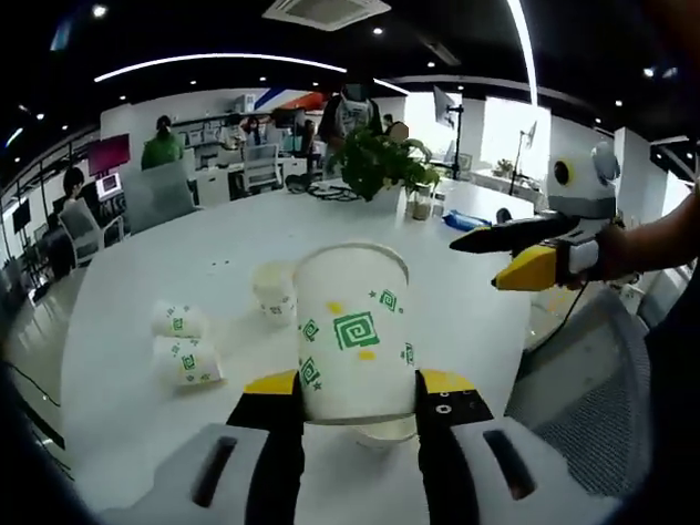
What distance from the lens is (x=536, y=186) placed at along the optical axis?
2395 millimetres

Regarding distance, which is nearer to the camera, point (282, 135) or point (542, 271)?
point (542, 271)

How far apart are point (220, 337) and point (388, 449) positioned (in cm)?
28.1

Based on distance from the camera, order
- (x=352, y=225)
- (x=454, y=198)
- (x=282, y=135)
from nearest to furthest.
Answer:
(x=352, y=225) → (x=454, y=198) → (x=282, y=135)

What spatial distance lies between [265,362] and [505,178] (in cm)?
394.4

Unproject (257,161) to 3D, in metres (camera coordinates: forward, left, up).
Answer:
(2.594, 1.173, 1.273)

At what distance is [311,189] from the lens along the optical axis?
1.121 metres

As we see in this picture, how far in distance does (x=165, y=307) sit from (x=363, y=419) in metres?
0.328

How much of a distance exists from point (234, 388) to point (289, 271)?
185mm

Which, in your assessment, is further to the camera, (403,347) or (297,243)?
(297,243)

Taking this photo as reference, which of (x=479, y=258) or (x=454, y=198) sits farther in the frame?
(x=454, y=198)

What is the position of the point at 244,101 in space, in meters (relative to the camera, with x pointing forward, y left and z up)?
(3.895, 2.377, 3.565)

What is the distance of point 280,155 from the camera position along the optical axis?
3664mm

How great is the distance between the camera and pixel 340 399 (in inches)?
3.00

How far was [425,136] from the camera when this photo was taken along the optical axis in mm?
4982

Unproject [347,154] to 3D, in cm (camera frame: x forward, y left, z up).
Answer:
(73.8, 1.1, 36.7)

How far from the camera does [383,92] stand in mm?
5261

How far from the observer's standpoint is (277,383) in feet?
0.293

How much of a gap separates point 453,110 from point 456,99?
404.6cm

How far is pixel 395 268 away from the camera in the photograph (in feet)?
0.387

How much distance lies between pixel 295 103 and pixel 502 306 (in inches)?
262.17

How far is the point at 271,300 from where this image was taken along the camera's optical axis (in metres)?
0.311

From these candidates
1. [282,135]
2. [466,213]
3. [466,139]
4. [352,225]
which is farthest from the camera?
[466,139]
